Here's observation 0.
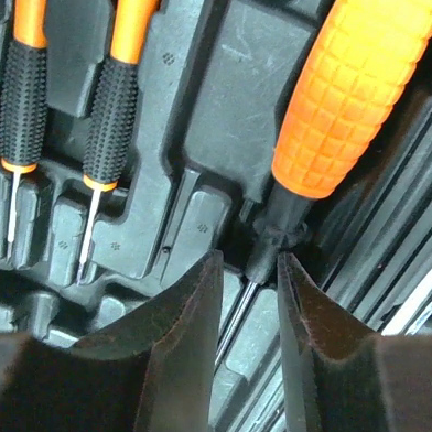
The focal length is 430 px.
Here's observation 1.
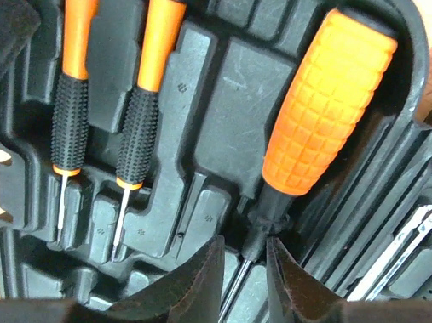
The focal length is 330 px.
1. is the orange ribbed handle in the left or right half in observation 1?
Right.
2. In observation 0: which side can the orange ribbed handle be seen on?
Right.
